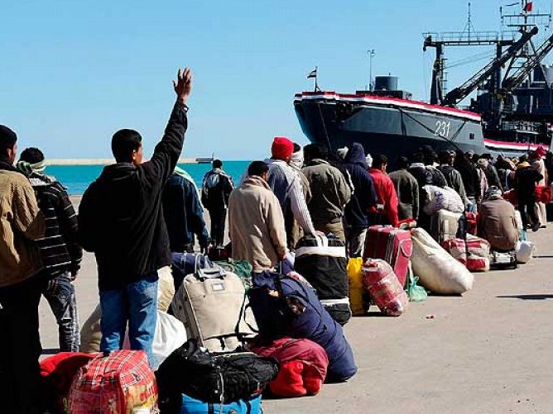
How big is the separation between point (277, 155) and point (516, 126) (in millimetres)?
46285

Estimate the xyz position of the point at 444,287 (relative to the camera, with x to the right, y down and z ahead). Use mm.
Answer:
(2022, 969, 12997)

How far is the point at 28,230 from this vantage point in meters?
6.63

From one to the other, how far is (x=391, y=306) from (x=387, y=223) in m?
2.51

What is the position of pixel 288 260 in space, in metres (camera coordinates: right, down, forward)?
(0.11, 0.48, 9.57)

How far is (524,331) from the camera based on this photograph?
10.2 metres

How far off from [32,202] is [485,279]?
9087 mm

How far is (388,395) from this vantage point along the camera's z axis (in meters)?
7.51

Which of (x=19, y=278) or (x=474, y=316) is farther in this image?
(x=474, y=316)

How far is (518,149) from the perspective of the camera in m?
53.1

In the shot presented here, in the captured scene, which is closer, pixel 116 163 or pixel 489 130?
pixel 116 163

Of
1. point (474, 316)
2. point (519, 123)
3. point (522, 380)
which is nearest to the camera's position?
point (522, 380)

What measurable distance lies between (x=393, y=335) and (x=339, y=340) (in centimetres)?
209

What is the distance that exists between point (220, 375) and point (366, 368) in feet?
7.12

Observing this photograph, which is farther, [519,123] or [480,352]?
[519,123]

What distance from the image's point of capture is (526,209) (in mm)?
22937

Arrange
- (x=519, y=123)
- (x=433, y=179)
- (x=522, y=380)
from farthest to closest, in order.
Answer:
(x=519, y=123) > (x=433, y=179) > (x=522, y=380)

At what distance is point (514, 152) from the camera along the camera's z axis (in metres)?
53.0

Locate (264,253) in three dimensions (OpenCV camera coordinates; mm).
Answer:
(-106, 409, 9520)

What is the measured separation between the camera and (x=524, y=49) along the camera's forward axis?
58.2 meters

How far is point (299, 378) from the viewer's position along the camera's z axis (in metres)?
7.48

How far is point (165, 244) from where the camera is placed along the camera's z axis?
6813 millimetres

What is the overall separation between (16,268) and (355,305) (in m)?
5.34
